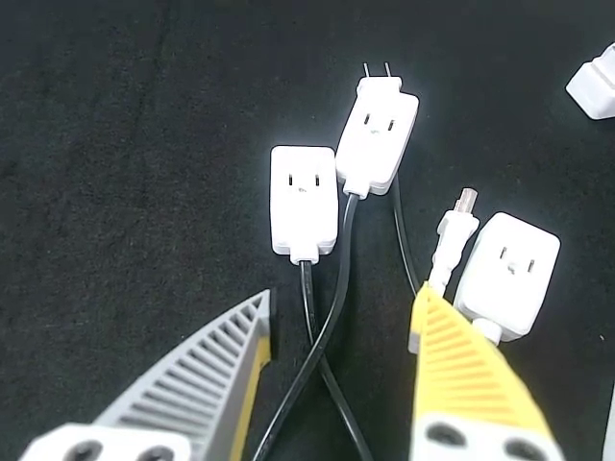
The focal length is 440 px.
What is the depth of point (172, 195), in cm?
20.9
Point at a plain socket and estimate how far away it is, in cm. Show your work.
Pixel: (305, 200)
Edge pixels: (270, 205), (338, 205)
Size in pixels = 338 − 270 = 68 px
Actual size ≈ 3.0 cm
Distance = focal length × actual size ÷ size in pixels = 440 × 3.0 ÷ 68 = 19.4 cm
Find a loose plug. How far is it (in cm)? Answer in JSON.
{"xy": [455, 230], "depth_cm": 19.0}
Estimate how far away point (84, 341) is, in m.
0.175
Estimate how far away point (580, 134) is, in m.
0.247
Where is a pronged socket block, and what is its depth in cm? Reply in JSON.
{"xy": [378, 133], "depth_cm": 20.6}
